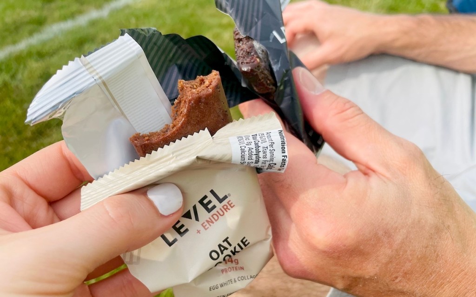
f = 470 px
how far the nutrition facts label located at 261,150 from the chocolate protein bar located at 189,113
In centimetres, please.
Around 3.7 cm.

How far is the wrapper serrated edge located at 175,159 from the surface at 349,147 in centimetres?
Around 10.4 cm.

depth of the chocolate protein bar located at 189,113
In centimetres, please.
Around 21.1 cm.

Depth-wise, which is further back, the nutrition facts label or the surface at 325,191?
The surface at 325,191.

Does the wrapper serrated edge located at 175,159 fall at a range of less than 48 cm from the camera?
Yes.

